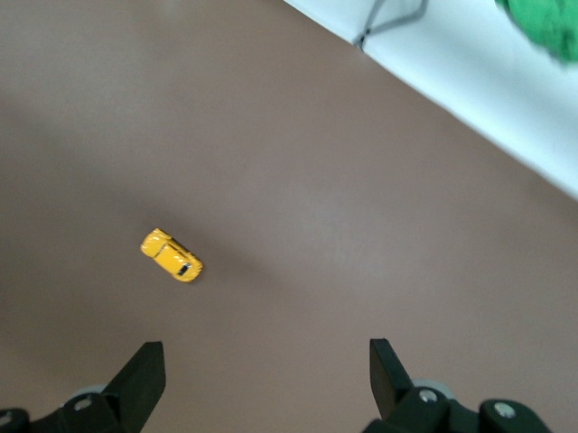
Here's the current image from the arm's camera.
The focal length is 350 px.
Find the distance between the car at <172, 256> and the camera. Answer: 56.9 cm
distance camera the spot at <215, 61> Answer: 61.6 cm
Looking at this photo, what's the depth of the spot at <403, 15>? Answer: 61.3 cm
depth of the spot at <44, 250> Answer: 60.3 cm
What distance is the spot at <115, 138> from the camera at? Answer: 61.1 cm
Compute the norm of the vector from the car at <172, 256> to the spot at <403, 15>. Answer: 57.8 cm
